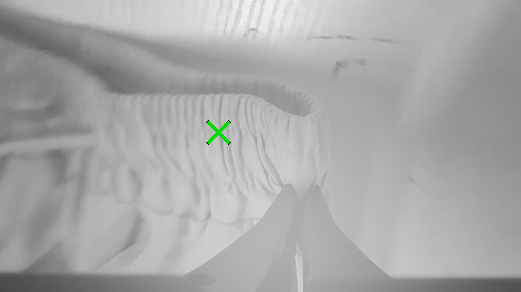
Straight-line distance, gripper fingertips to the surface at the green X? about 48 mm
